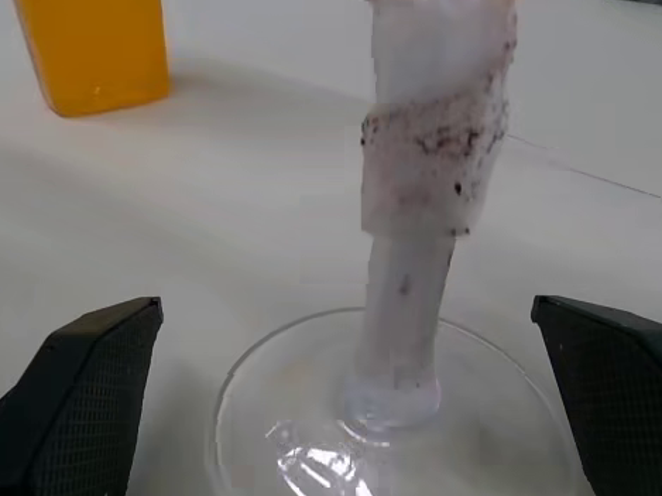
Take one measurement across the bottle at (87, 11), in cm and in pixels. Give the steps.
Physical size ≈ 5.5 cm
Edge pixels: (22, 21), (159, 2)
Size in pixels = sqrt((159 - 22)^2 + (21 - 2)^2) = 138 px
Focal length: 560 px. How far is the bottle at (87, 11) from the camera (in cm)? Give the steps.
Distance = focal length * physical size / size in pixels = 560 * 5.5 / 138 = 22.3 cm
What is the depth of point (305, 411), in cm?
10.6
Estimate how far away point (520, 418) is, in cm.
10.4
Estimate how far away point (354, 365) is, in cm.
10.7
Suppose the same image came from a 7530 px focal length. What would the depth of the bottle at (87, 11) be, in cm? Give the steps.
Distance = focal length * physical size / size in pixels = 7530 * 5.5 / 138 = 300.1 cm
